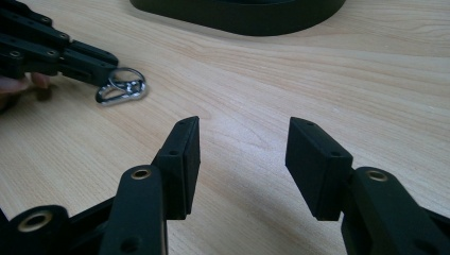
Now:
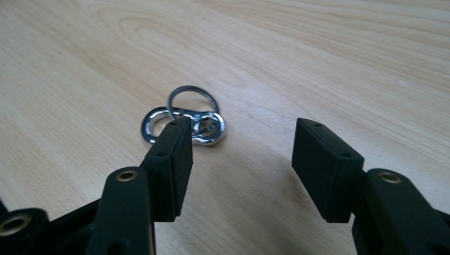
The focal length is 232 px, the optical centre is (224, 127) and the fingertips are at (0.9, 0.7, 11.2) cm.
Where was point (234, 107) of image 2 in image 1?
[202, 136]
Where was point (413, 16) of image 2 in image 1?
[346, 57]
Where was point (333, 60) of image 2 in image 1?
[282, 94]
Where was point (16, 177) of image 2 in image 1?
[22, 200]
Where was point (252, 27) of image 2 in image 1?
[219, 70]
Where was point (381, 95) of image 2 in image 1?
[319, 120]
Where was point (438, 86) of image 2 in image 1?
[363, 111]
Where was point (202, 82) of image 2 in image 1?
[177, 116]
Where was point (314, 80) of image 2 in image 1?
[266, 110]
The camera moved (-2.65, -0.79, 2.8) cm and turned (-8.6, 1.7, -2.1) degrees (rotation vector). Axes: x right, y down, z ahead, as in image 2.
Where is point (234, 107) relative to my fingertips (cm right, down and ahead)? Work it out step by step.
Same point in image 1: (202, 136)
Lens distortion: small
Without the rotation = (202, 136) rotated by (8.6, -1.7, 2.1) degrees = (195, 100)
Parallax in x = 195 − 234 = -39 px
Pixels from centre = 195 − 224 = -29 px
Depth = (focal length × move right − pixels from centre × move ahead) ÷ parallax = (232 × (-2.65) − (-29) × 2.8) ÷ (-39) = (-614.8 − (-81.2)) ÷ (-39) = -533.6 ÷ (-39) = 13.7 cm
Right of the camera = (x − centre x) × depth ÷ focal length = (234 − 224) × 13.7 ÷ 232 = 0.6 cm
Down from the camera = (y − centre y) × depth ÷ focal length = (107 − 127) × 13.7 ÷ 232 = -1.2 cm
From the fingertips = (right, down, depth) − fingertips = (0.6, -1.2, 13.7) − (0.9, 0.7, 11.2) = (-0.3, -1.9, 2.5) cm
If I closed now, would that point be between the fingertips? no
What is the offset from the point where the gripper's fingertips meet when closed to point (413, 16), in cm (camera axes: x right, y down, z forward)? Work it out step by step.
Same point in image 1: (346, 57)
Lens distortion: small
Without the rotation = (346, 57) rotated by (8.6, -1.7, 2.1) degrees = (347, 23)
Parallax in x = 347 − 413 = -66 px
Pixels from centre = 347 − 224 = 123 px
Depth = (focal length × move right − pixels from centre × move ahead) ÷ parallax = (232 × (-2.65) − 123 × 2.8) ÷ (-66) = (-614.8 − 344.4) ÷ (-66) = -959.2 ÷ (-66) = 14.5 cm
Right of the camera = (x − centre x) × depth ÷ focal length = (413 − 224) × 14.5 ÷ 232 = 11.8 cm
Down from the camera = (y − centre y) × depth ÷ focal length = (16 − 127) × 14.5 ÷ 232 = -6.9 cm
From the fingertips = (right, down, depth) − fingertips = (11.8, -6.9, 14.5) − (0.9, 0.7, 11.2) = (10.9, -7.6, 3.3) cm
If I closed now, would that point be between the fingertips? no
